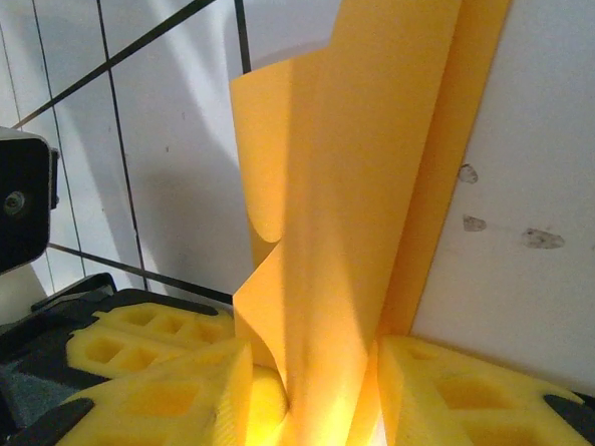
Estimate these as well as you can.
How should the jaws travel relative to themselves to get to the tile? No need to be exact. Left by 53mm, up by 22mm, forward by 79mm
How far should the end effector advance along its axis to be level with the upright paper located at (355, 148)? No need to be exact. 6mm
is it lined up with the upright paper within 20mm or not
Yes or no? No
